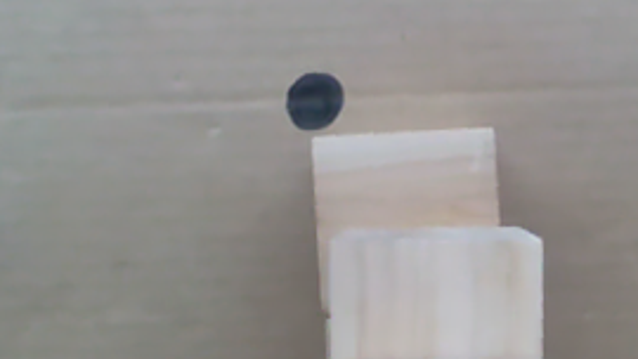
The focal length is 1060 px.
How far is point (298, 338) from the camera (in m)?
0.41
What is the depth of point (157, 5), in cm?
40.0
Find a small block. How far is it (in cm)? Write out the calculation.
Pixel: (435, 289)
Edges: (328, 296), (541, 293)
Size in pixels = √((541 − 328)² + (296 − 293)²) = 213 px
Real size ≈ 5.8 cm
Depth = focal length × real size / size in pixels = 1060 × 5.8 / 213 = 28.9 cm
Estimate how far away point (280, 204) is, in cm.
40.6
